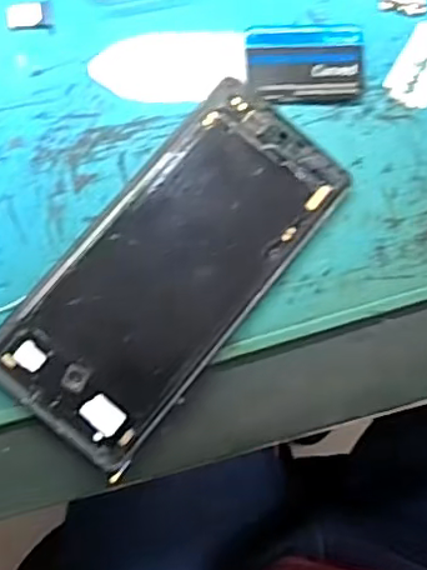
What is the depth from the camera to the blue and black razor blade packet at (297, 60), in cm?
32.3
